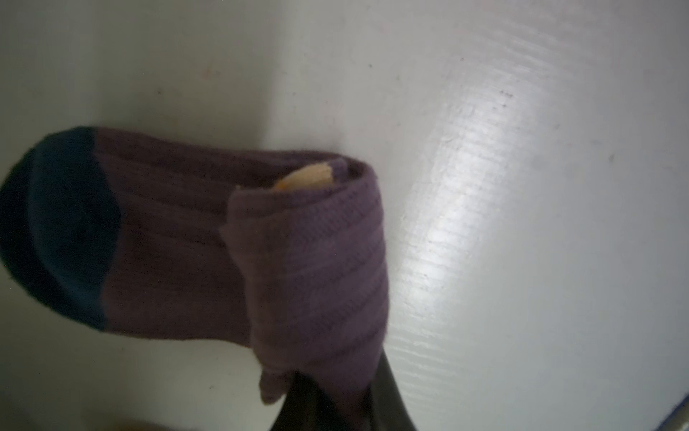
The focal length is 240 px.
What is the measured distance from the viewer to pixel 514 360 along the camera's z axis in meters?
0.104

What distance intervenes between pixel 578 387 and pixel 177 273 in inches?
6.85

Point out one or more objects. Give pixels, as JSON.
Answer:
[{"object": "purple sock", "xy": [305, 261]}]

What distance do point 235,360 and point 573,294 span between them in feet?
0.471

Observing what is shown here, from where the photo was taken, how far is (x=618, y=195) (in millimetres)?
82

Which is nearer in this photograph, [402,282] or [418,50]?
[418,50]

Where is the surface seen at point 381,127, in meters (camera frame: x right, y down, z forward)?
(0.012, -0.027, 0.078)

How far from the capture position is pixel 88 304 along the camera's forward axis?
0.086 meters

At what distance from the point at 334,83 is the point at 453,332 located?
0.101 m

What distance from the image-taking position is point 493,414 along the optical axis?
114mm

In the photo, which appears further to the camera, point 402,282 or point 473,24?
point 402,282

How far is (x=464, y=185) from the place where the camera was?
0.083 metres

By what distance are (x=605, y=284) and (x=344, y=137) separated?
4.42 inches

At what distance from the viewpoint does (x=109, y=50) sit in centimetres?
7.6

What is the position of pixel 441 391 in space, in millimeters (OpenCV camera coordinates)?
(45, 76, 111)

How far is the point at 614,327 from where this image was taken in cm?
9.7

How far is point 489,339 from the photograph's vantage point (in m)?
0.101
